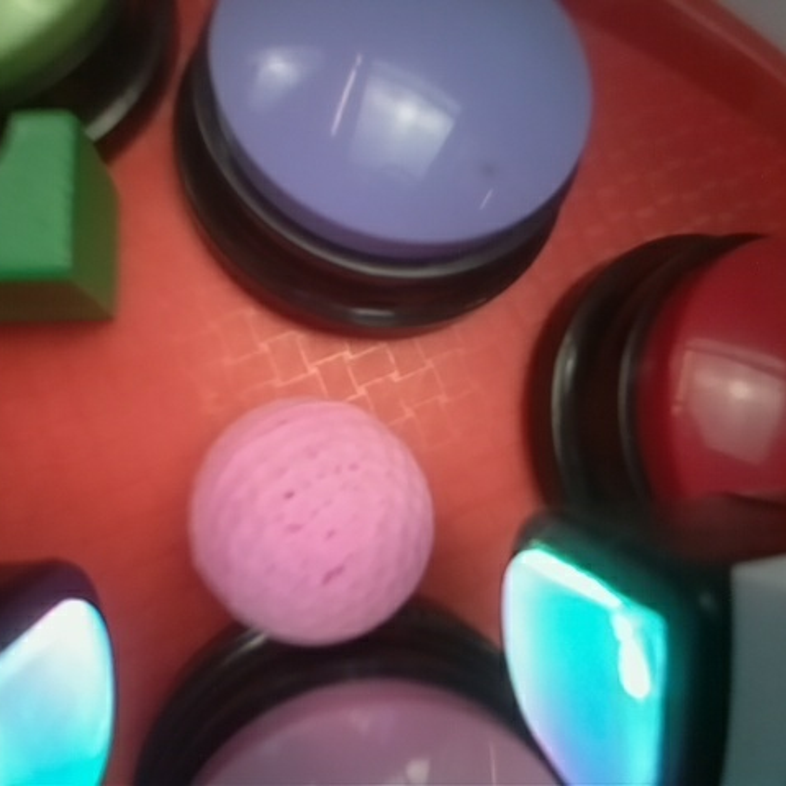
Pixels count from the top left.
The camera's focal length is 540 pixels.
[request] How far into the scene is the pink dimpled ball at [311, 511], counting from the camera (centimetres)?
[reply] 8.2 cm
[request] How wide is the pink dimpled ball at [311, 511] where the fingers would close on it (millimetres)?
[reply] 40 mm
